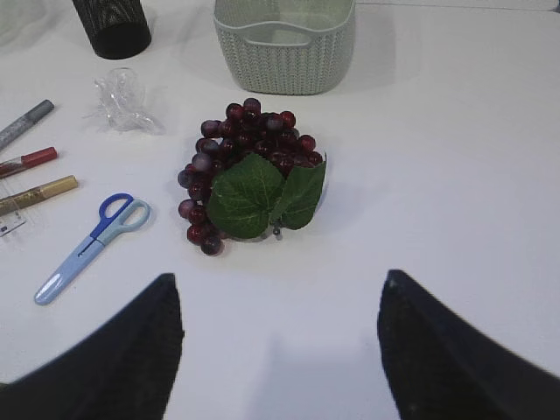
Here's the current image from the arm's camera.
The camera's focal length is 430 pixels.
Which way should you move, and how far in each direction, so you point directly at the basket at pixel [284, 45] (cm)? Roughly is fine.
1 cm to the right; 3 cm up.

I'd like the distance from the camera to the basket at pixel [284, 45]. Give it in cm. Roughly is fine.
45 cm.

